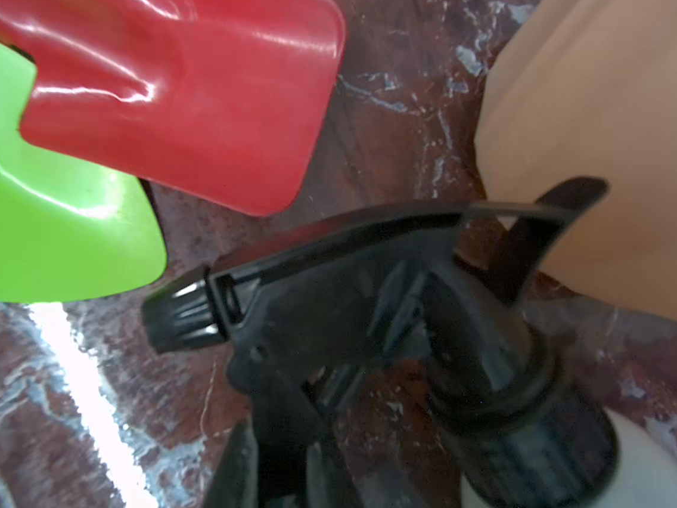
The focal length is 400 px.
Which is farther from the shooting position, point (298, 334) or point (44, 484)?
point (44, 484)

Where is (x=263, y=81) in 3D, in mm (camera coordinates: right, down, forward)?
(-24, -50, 117)

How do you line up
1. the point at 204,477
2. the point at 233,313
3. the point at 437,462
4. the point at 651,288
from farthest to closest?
the point at 437,462
the point at 204,477
the point at 651,288
the point at 233,313

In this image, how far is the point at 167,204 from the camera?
0.447 ft

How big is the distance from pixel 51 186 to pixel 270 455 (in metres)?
0.111

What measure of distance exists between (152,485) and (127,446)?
1.5 centimetres

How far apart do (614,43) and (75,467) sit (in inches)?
7.28

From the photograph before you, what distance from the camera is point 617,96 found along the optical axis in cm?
9.3

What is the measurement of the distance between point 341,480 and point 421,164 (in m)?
0.112

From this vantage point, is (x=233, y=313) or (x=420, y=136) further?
(x=420, y=136)

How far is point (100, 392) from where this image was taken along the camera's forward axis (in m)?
0.130

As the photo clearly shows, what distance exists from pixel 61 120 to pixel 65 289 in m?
0.052

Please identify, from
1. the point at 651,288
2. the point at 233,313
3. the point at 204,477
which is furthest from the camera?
the point at 204,477

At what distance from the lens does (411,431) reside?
6.22 inches

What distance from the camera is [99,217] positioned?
128 mm

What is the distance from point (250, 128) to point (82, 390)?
0.100 meters

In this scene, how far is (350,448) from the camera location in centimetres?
15.2

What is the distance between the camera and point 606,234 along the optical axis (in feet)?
0.367

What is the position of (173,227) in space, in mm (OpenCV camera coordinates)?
(-60, -9, 137)

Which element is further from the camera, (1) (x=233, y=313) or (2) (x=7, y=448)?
(2) (x=7, y=448)

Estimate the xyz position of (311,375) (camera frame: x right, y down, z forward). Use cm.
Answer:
(-0.6, 2.3, 8.8)

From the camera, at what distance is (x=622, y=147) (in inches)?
3.77

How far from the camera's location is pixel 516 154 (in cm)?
13.3
